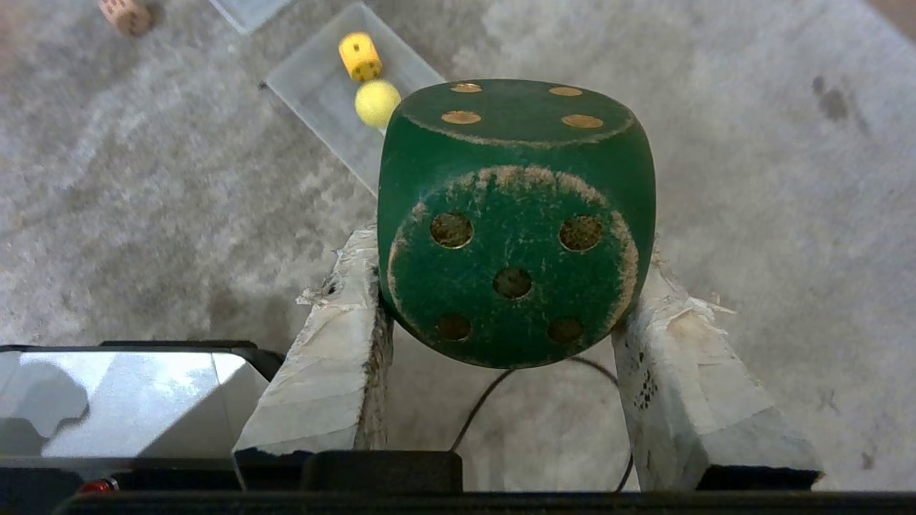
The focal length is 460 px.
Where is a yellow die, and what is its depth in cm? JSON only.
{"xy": [361, 59], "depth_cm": 66.4}
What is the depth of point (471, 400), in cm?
63.0
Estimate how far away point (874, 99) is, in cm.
68.3
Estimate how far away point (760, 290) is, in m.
0.646
